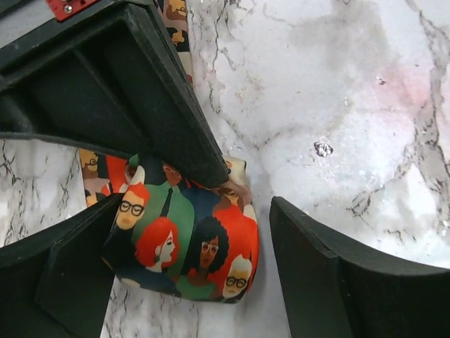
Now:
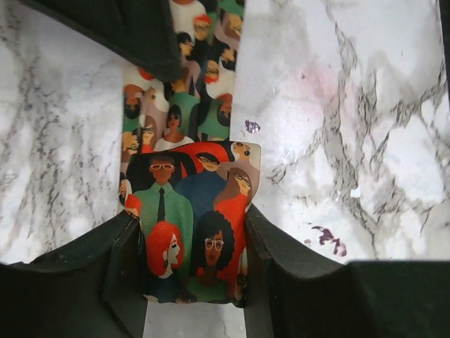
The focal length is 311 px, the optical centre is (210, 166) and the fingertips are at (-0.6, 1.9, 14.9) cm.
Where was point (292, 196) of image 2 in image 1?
[381, 231]
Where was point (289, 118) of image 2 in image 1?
[369, 134]
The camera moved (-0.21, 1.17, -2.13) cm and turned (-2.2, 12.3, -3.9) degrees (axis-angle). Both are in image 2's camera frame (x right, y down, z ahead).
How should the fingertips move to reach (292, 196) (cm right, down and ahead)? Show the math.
Same point in image 1: (381, 231)
Lens distortion: small
Without the rotation = (381, 231) rotated by (2.2, -12.3, 3.9) degrees = (297, 222)
Parallax in y = 222 - 196 = 26 px
Pixels from centre = 222 - 166 = 56 px
Depth = (focal length * move down - pixels from centre * move ahead) / parallax = (311 * 1.17 - 56 * (-2.13)) / 26 = (363.87 - (-119.28)) / 26 = 483.15 / 26 = 18.6 cm
Right of the camera = (x - centre x) * depth / focal length = (292 - 210) * 18.6 / 311 = 4.9 cm
Down from the camera = (y - centre y) * depth / focal length = (196 - 166) * 18.6 / 311 = 1.8 cm
From the fingertips = (right, down, depth) - fingertips = (4.9, 1.8, 18.6) - (-0.6, 1.9, 14.9) = (5.5, -0.1, 3.7) cm
If I closed now, would that point be between the fingertips? no
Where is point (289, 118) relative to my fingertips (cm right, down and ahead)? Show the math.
Same point in image 1: (369, 134)
Lens distortion: small
Without the rotation = (369, 134) rotated by (2.2, -12.3, 3.9) degrees = (295, 133)
Parallax in y = 133 - 118 = 15 px
Pixels from centre = 133 - 166 = -33 px
Depth = (focal length * move down - pixels from centre * move ahead) / parallax = (311 * 1.17 - (-33) * (-2.13)) / 15 = (363.87 - 70.29) / 15 = 293.58 / 15 = 19.6 cm
Right of the camera = (x - centre x) * depth / focal length = (289 - 210) * 19.6 / 311 = 5.0 cm
Down from the camera = (y - centre y) * depth / focal length = (118 - 166) * 19.6 / 311 = -3.0 cm
From the fingertips = (right, down, depth) - fingertips = (5.0, -3.0, 19.6) - (-0.6, 1.9, 14.9) = (5.6, -4.9, 4.7) cm
If I closed now, would that point be between the fingertips? no
